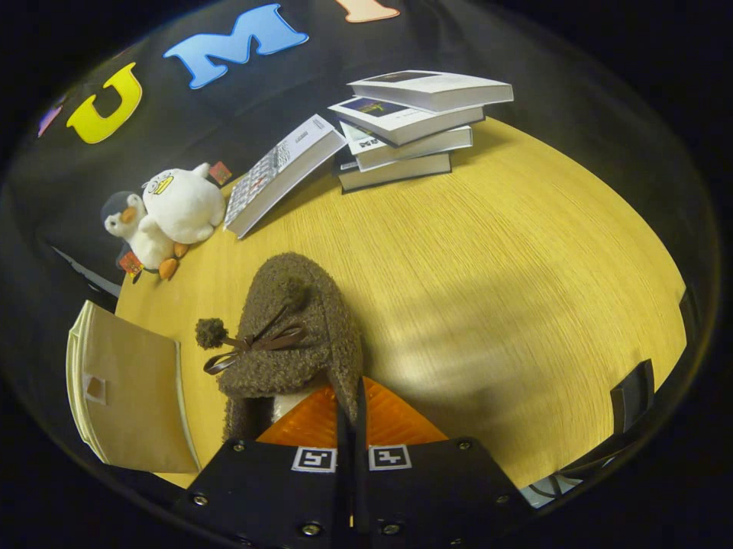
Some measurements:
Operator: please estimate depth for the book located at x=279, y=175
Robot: approx. 319 mm
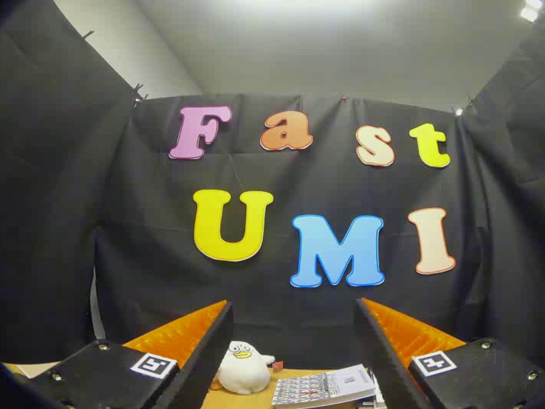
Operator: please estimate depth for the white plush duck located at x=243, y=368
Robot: approx. 511 mm
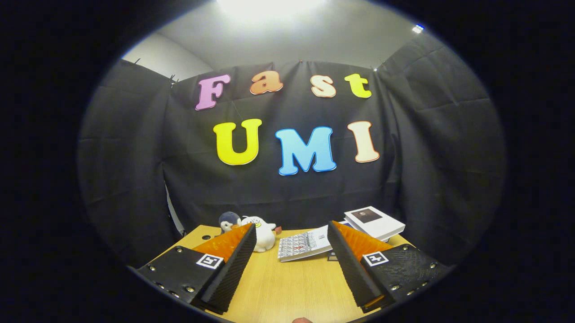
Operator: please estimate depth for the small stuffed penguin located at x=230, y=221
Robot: approx. 540 mm
